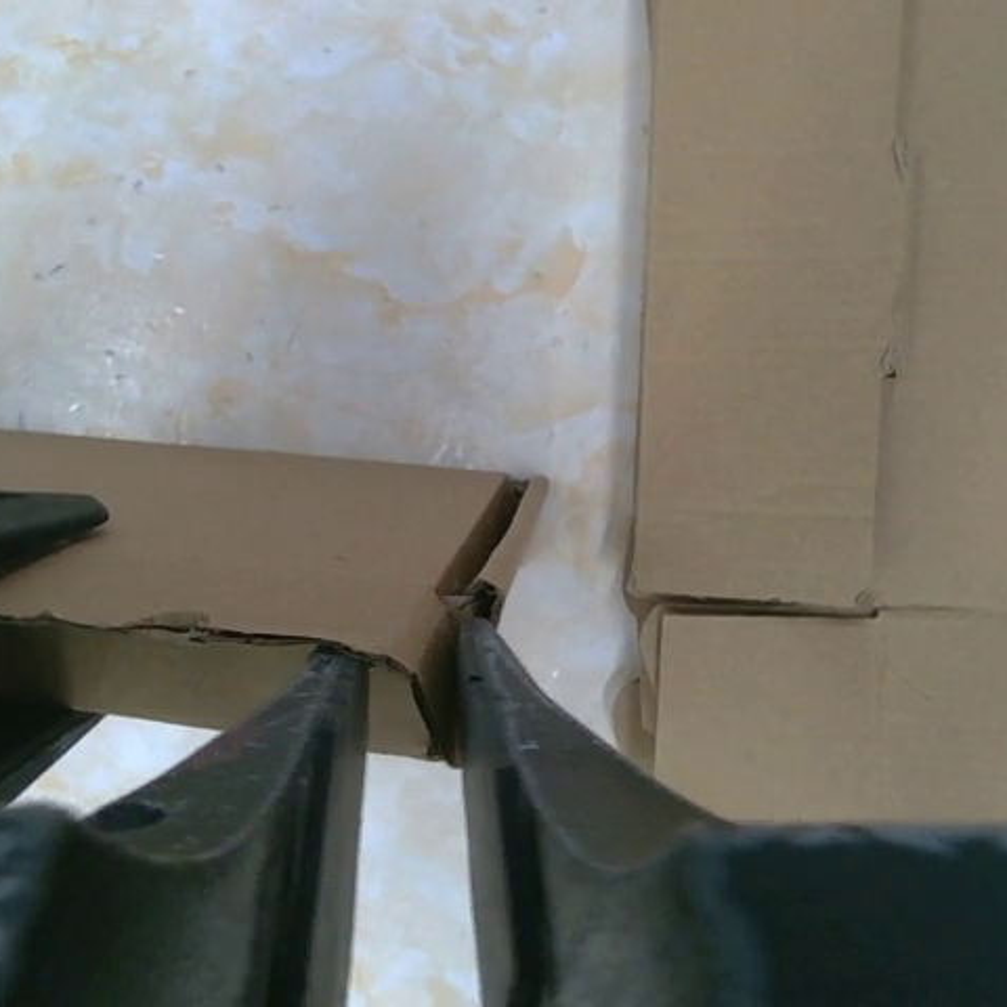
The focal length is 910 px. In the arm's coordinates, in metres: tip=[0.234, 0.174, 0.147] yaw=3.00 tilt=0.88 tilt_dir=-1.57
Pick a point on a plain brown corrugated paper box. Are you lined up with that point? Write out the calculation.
Plain brown corrugated paper box: pixel (984, 326)
Going straight down, the gripper lands at: (414, 634)
Error right in the image ≈ 0.130 m
Error up in the image ≈ 0.069 m
Image right, in the arm's axes = (cos(yaw), sin(yaw)) = (cos(3.00), sin(3.00)) = (-0.990, 0.141)
Image up, in the arm's axes = (-sin(yaw), cos(yaw)) = (-0.141, -0.990)
Move = error right × image right + error up × image up = 0.130 × (-0.990, 0.141) + 0.069 × (-0.141, -0.990) = (-0.138, -0.050) m
Target = tip + move = (0.234, 0.174) + (-0.138, -0.050) = (0.096, 0.124) m
Distance to move = √((-0.138)² + (-0.050)²) = 0.147 m
Lined up (within 0.02 m)? 0.147 ≥ 0.02, so no
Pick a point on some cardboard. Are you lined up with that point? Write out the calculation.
Cardboard: pixel (269, 554)
Going straight down, the gripper lands at: (414, 634)
Error right in the image ≈ -0.029 m
Error up in the image ≈ 0.012 m
Image right, in the arm's axes = (cos(yaw), sin(yaw)) = (cos(3.00), sin(3.00)) = (-0.990, 0.141)
Image up, in the arm's axes = (-sin(yaw), cos(yaw)) = (-0.141, -0.990)
Move = error right × image right + error up × image up = -0.029 × (-0.990, 0.141) + 0.012 × (-0.141, -0.990) = (0.027, -0.016) m
Target = tip + move = (0.234, 0.174) + (0.027, -0.016) = (0.261, 0.158) m
Distance to move = √(0.027² + (-0.016)²) = 0.031 m
Lined up (within 0.02 m)? 0.031 ≥ 0.02, so no
